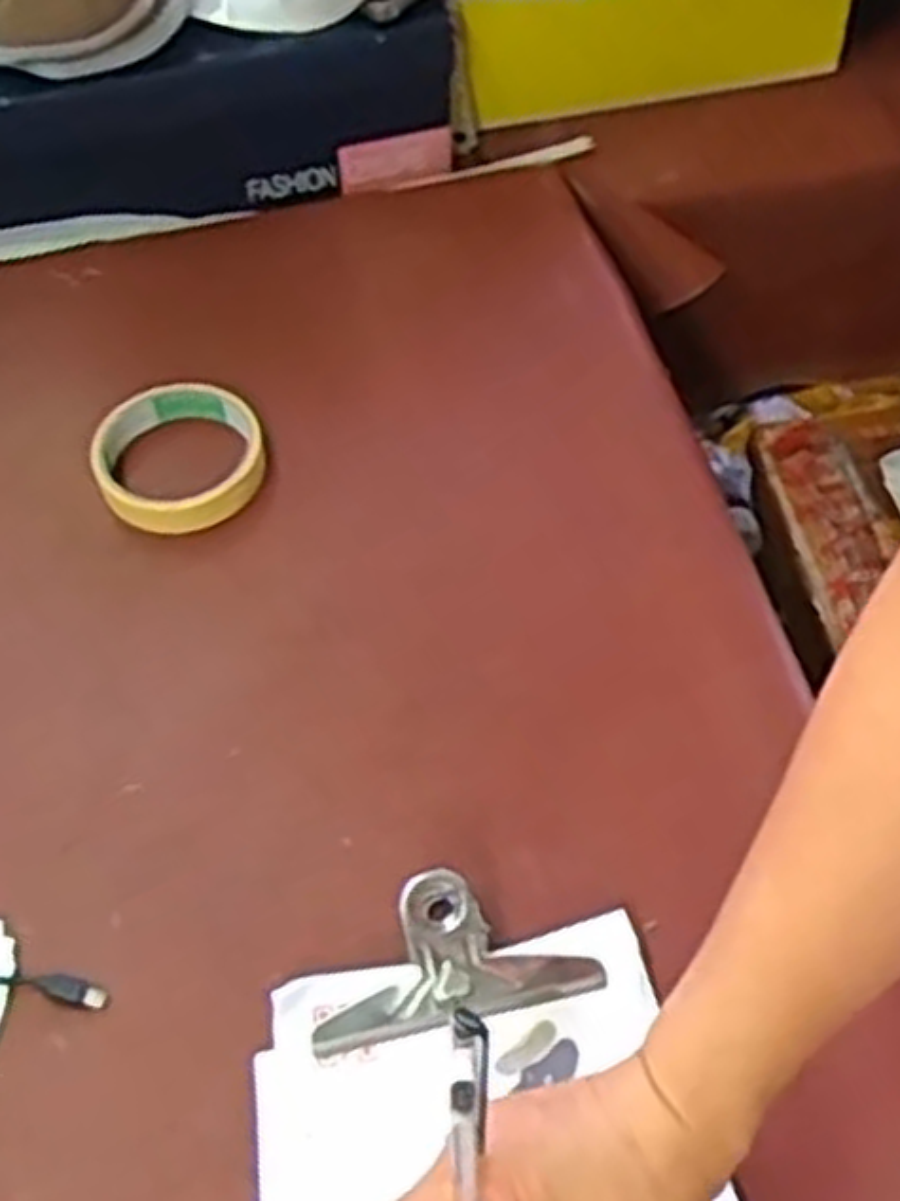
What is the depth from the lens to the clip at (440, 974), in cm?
55.0
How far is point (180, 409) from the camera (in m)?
0.715
